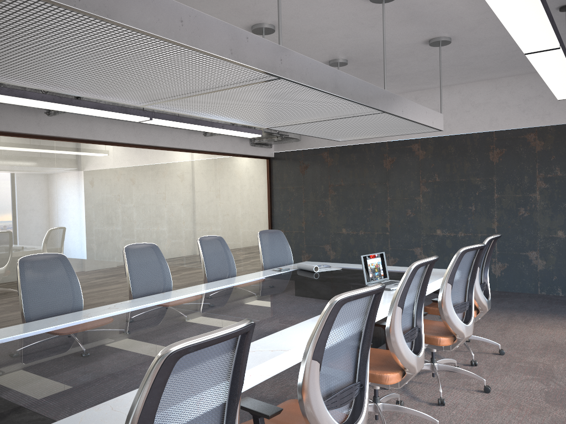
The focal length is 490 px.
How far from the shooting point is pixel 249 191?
31.9 feet

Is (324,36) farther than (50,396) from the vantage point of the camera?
Yes

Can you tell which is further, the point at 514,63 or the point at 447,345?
the point at 514,63

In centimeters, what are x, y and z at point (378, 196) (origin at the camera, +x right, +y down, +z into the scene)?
(173, -28, 890)

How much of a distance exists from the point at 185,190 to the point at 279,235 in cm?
268

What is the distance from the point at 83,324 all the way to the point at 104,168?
4178 mm

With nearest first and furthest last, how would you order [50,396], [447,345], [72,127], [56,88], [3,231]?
[50,396] → [56,88] → [447,345] → [3,231] → [72,127]

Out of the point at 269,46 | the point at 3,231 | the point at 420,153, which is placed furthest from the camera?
the point at 420,153

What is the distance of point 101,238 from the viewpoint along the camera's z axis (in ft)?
22.8

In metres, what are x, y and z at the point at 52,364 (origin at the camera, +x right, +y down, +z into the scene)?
(-1.15, 0.76, 2.44)

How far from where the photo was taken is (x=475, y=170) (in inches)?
312

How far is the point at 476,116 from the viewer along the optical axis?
788cm

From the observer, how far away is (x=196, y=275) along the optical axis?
8.49 meters

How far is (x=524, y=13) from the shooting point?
2497 millimetres

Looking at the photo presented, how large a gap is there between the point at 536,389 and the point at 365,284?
1565 mm

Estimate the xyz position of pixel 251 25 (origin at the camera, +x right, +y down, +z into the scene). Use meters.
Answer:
(-0.32, -1.93, 5.05)

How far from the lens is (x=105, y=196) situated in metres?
7.01

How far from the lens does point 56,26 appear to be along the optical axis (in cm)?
213

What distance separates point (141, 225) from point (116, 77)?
480 cm

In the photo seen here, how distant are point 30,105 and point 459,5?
409 centimetres

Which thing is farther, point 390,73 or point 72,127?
point 390,73

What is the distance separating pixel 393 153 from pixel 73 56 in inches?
270

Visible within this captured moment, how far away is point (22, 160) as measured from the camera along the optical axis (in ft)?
19.9
